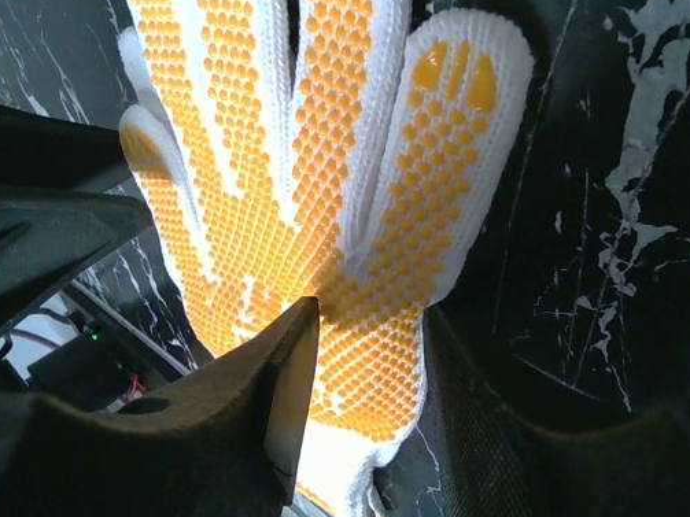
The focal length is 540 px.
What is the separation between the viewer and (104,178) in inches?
8.54

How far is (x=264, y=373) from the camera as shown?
0.094 m

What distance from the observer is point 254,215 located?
164 millimetres

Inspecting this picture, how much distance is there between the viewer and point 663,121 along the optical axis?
0.082 m

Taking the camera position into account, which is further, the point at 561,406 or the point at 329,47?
the point at 329,47

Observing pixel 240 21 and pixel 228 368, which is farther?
pixel 240 21

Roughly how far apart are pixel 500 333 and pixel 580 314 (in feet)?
0.085

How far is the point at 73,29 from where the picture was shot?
0.220 meters

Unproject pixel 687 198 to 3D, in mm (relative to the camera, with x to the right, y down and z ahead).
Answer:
(58, -10, 86)

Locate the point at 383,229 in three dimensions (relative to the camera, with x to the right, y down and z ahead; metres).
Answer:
(0.009, -0.007, 0.130)

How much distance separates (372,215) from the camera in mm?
131

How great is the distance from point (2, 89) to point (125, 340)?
0.199m

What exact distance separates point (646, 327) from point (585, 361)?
20mm

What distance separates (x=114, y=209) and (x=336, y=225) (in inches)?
3.33

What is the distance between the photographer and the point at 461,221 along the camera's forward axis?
4.57 inches

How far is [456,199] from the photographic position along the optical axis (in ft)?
0.371

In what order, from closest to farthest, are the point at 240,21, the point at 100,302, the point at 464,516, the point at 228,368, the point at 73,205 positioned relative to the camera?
the point at 464,516
the point at 228,368
the point at 240,21
the point at 73,205
the point at 100,302

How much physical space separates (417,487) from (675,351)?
14.4cm

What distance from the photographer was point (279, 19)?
119 mm

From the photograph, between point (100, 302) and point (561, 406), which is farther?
point (100, 302)

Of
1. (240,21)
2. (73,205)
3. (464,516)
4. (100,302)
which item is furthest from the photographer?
(100,302)

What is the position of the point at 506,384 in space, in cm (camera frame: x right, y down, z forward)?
(2.6, 2.0, 8.4)
